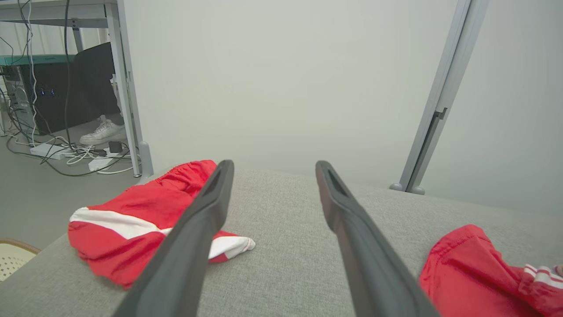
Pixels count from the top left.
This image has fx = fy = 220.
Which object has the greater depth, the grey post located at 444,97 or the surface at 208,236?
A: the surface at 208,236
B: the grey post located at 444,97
B
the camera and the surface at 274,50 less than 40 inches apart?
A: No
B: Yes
B
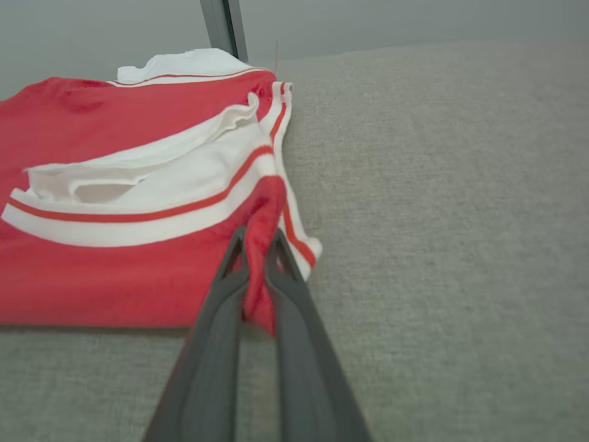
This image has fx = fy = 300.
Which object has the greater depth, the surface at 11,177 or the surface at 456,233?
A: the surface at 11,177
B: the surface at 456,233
A
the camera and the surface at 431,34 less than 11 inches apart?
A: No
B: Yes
A
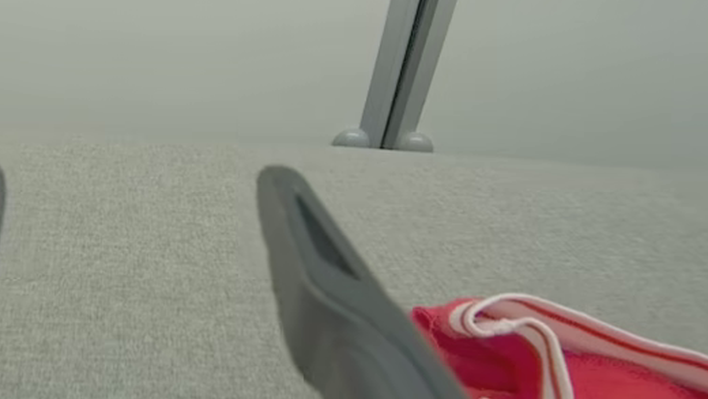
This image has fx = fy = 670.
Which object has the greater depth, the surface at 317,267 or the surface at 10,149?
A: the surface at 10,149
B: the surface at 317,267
A
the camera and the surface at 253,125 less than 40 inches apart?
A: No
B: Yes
B
